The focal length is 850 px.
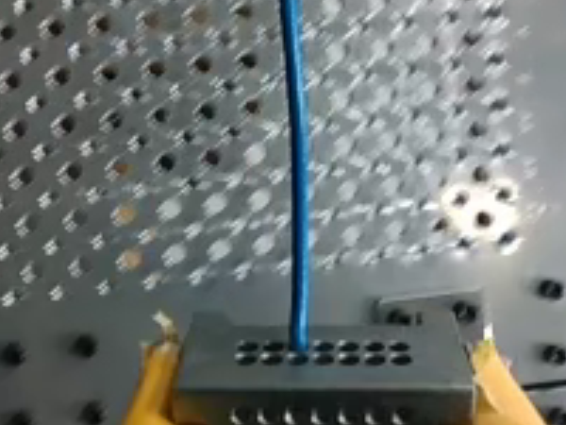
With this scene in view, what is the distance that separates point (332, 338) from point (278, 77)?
0.26 meters

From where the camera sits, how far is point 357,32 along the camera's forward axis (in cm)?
37.8

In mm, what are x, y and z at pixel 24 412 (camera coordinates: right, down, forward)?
(-113, 87, 372)

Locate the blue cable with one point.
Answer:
[295, 106]

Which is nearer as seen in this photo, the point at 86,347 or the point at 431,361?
the point at 431,361

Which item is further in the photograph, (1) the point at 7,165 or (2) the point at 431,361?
(1) the point at 7,165

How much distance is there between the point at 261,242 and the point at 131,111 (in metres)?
0.08

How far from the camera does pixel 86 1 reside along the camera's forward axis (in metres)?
0.37

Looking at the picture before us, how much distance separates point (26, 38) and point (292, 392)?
29.0cm

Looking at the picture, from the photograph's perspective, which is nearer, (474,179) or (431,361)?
(431,361)

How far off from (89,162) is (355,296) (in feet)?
0.43

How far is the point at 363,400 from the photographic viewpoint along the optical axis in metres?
0.11

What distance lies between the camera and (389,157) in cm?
38.1

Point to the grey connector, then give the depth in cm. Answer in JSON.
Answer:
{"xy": [321, 383], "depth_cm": 11.5}

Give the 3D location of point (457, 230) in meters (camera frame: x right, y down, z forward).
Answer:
(0.079, 0.008, 0.385)

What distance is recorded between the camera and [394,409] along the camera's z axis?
0.376 ft

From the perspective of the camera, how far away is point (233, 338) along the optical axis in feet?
0.41

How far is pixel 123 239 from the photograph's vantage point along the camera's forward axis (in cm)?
37.3

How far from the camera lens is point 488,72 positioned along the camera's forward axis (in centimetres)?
38.3
